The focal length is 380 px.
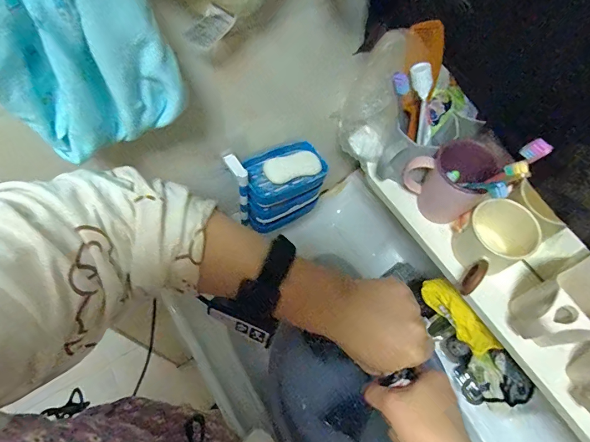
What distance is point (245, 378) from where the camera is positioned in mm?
672

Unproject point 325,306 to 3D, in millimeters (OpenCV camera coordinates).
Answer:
(27, 75, 333)

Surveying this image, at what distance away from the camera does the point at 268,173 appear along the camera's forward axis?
22.30 inches

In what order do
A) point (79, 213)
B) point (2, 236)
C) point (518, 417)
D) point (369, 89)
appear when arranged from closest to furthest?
point (2, 236) → point (79, 213) → point (369, 89) → point (518, 417)

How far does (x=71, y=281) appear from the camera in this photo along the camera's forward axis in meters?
0.239

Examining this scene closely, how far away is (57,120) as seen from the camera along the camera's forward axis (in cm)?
28.8

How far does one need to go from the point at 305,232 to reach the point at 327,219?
0.055 m

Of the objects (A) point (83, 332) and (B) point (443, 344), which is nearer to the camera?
(A) point (83, 332)

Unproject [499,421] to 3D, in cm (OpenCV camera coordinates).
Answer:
(36.0, 35.4, 66.3)

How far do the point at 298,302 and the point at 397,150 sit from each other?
276mm

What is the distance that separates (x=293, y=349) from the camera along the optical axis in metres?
0.680

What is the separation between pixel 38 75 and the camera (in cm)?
25.5

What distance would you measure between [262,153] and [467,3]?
0.317m

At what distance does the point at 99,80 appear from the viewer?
28.0 centimetres

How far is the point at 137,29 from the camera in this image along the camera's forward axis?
0.261m

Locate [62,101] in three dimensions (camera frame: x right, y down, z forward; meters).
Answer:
(-0.172, -0.089, 0.280)

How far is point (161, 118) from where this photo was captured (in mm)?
338

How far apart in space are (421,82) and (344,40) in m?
0.113

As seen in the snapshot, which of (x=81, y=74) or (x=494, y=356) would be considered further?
(x=494, y=356)

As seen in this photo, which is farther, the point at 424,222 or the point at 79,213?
the point at 424,222

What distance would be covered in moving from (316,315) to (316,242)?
487 mm

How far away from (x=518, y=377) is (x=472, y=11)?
0.525m

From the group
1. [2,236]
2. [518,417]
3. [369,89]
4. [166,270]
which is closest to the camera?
[2,236]
